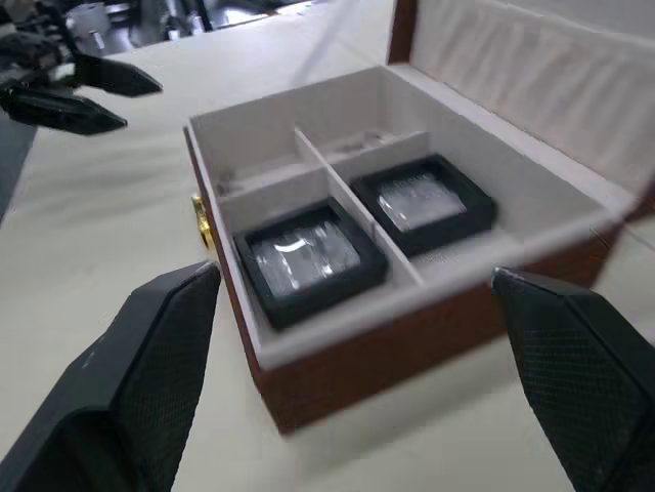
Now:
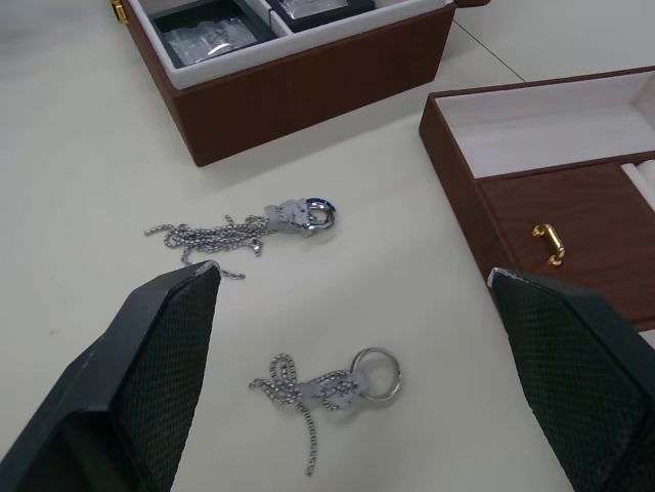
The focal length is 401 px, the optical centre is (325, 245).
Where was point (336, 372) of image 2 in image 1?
out of view
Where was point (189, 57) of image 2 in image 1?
[280, 281]
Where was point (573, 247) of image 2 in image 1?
out of view
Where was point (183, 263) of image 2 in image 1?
out of view
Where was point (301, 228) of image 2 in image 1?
out of view
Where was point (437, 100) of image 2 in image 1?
hidden
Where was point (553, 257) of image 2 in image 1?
out of view
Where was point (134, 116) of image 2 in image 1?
[210, 356]
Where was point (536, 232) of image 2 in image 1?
out of view
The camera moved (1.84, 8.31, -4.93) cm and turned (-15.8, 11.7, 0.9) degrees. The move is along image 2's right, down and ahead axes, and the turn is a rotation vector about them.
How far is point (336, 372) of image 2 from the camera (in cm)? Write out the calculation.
In image 1: out of view, so can't triangulate
Depth ~ 17.0 cm
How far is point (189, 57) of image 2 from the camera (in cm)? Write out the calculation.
In image 1: (280, 281)
Lens distortion: small
Without the rotation = (280, 281) rotated by (15.8, -11.7, -0.9) degrees = (192, 170)
Parallax in y = 170 - 57 = 113 px
Pixels from centre = 170 - 245 = -75 px
Depth = (focal length * move down - pixels from centre * move ahead) / parallax = (401 * 8.31 - (-75) * (-4.93)) / 113 = (3332.31 - 369.75) / 113 = 2962.56 / 113 = 26.2 cm
